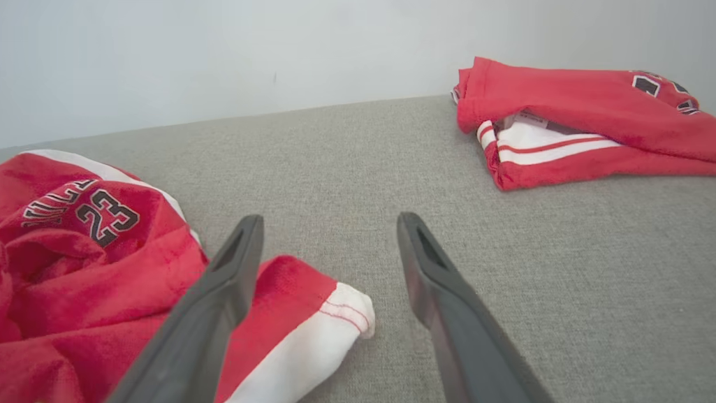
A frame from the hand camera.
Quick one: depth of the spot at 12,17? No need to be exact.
About 20 inches from the camera.
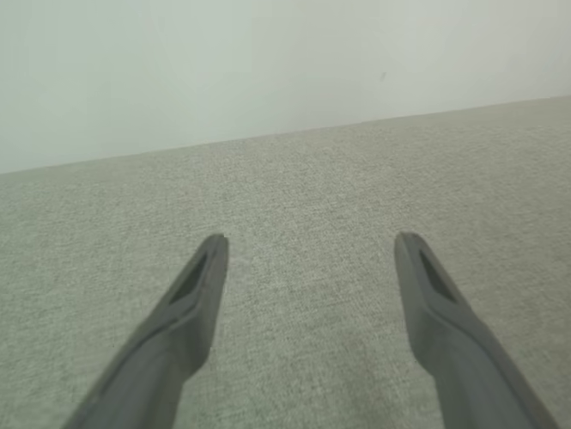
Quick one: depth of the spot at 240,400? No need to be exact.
About 5 inches from the camera.
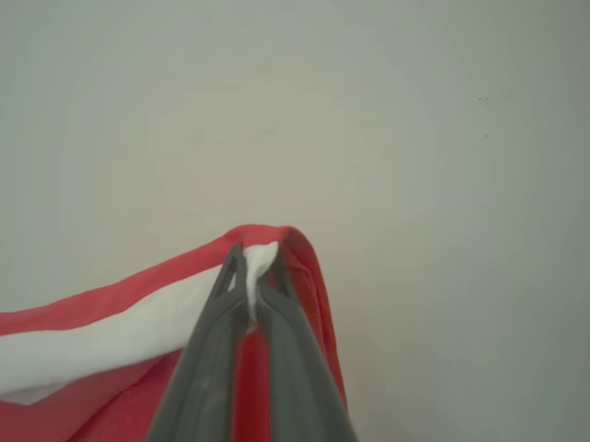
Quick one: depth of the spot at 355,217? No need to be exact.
About 11 inches from the camera.
